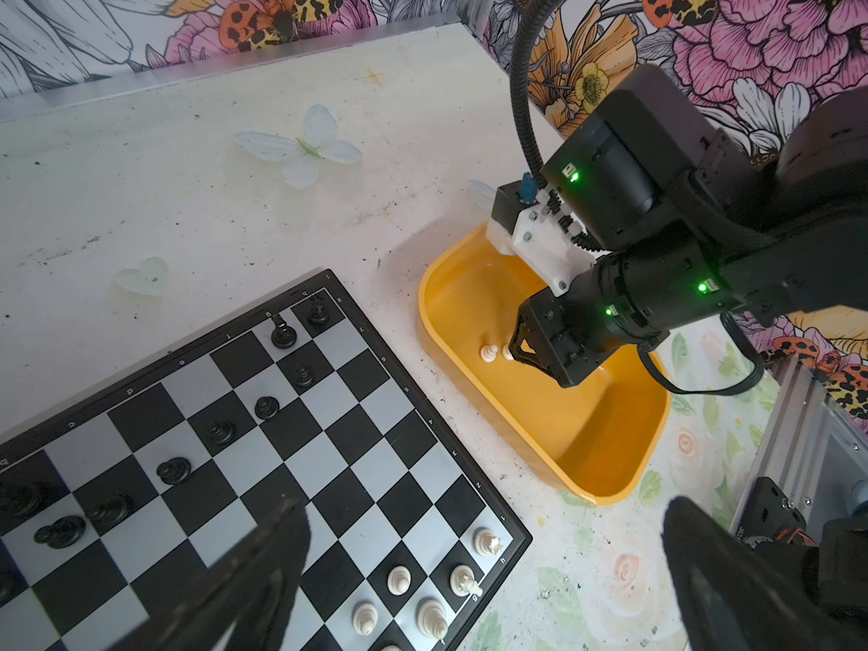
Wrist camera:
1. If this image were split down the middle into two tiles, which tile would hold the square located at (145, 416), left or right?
Left
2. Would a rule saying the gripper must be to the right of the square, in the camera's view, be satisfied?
Yes
